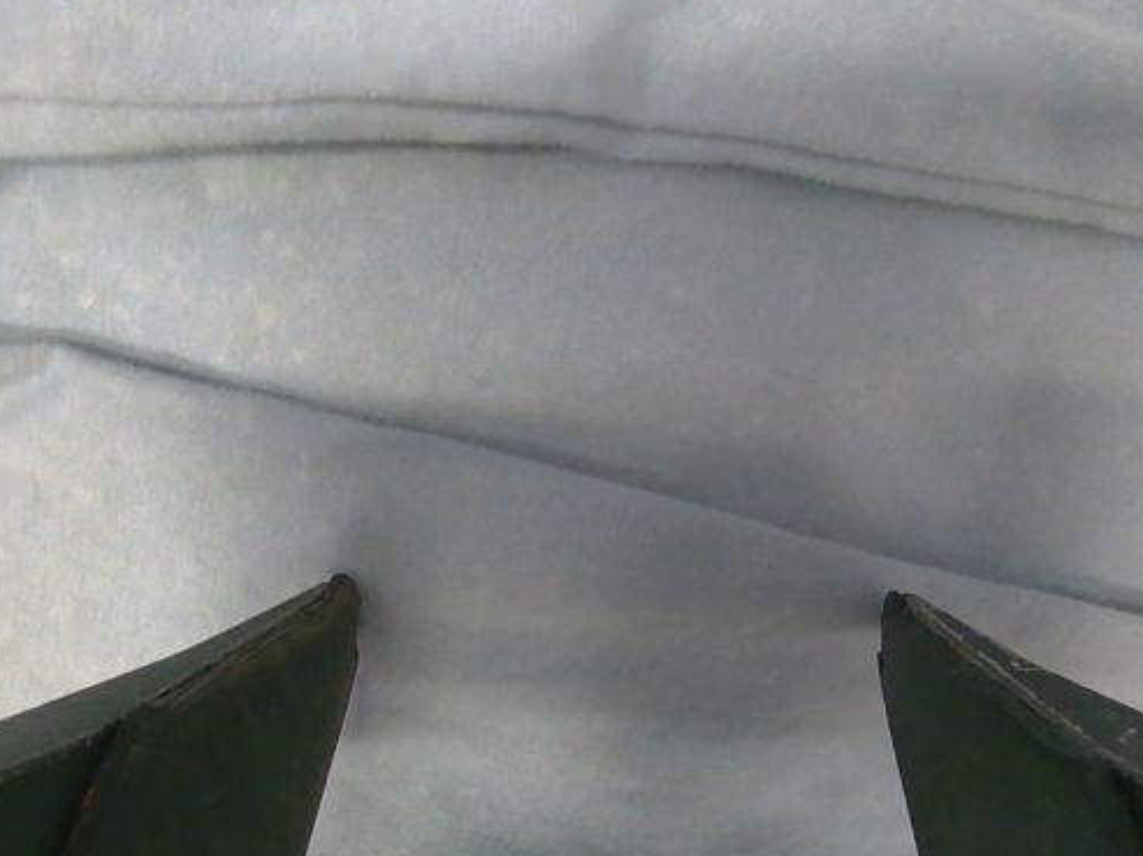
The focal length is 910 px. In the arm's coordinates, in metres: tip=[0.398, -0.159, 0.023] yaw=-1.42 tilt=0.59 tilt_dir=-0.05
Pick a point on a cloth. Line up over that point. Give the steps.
Cloth: pixel (627, 402)
Where the gripper would land: (612, 587)
Offset right in the picture: about 0.003 m
Offset up in the picture: about 0.033 m
Picture right, in the arm's axes = (cos(yaw), sin(yaw)) = (cos(-1.42), sin(-1.42)) = (0.150, -0.989)
Picture up, in the arm's axes = (-sin(yaw), cos(yaw)) = (0.989, 0.150)
Move = offset right * picture right + offset up * picture up = 0.003 * (0.150, -0.989) + 0.033 * (0.989, 0.150) = (0.033, 0.002) m
Goal = tip + move = (0.398, -0.159) + (0.033, 0.002) = (0.431, -0.157) m
Length of the move = sqrt(0.033^2 + 0.002^2) = 0.033 m
Already lined up (within 0.02 m)? 0.033 >= 0.02, so no
